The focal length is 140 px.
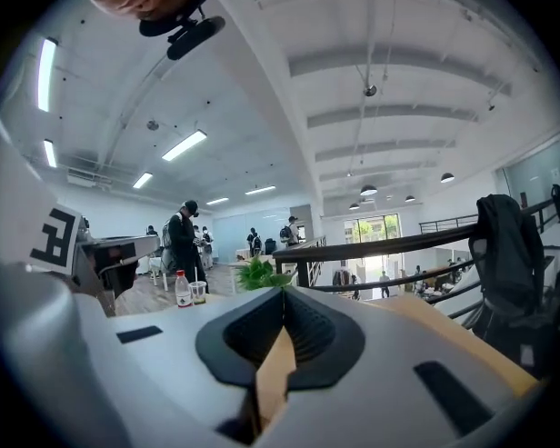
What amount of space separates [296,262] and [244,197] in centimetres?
629.0

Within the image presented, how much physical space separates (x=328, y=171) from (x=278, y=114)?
4781 mm

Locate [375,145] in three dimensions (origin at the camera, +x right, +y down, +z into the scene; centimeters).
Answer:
(313.5, -254.2, 356.8)

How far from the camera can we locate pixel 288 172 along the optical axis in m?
5.328

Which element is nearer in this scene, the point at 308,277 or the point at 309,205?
the point at 308,277

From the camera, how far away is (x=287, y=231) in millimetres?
3771

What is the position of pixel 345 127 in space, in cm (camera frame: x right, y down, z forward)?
(174.9, -255.5, 298.0)

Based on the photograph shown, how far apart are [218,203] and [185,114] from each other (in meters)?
5.042

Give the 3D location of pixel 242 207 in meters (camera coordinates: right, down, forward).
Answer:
(-1.884, -0.812, 6.714)

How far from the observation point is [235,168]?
4.813 m

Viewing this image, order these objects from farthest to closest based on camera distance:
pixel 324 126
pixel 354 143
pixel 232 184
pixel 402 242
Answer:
1. pixel 232 184
2. pixel 354 143
3. pixel 324 126
4. pixel 402 242

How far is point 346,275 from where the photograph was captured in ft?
19.291

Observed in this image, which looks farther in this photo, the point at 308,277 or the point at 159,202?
the point at 159,202

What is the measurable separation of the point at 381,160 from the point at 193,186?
797.0cm

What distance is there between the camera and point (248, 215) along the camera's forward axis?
6671 mm

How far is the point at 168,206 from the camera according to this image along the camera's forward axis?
4.852 m

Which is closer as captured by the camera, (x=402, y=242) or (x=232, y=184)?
(x=402, y=242)

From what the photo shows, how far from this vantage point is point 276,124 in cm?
114.5

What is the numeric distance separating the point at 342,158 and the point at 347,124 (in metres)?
1.551

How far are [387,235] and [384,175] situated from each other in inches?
118.48

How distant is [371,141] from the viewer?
342.1 centimetres

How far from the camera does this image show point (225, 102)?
2072 millimetres

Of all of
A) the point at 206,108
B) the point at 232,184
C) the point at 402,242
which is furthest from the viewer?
the point at 232,184
